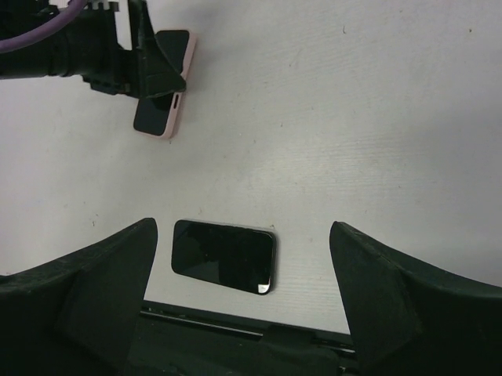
[INFO] the phone at (229, 256) offset from gripper (L/R): left by 2.1 centimeters
[INFO] forward TCP travel left to the phone at (229, 256): 9.1 centimeters
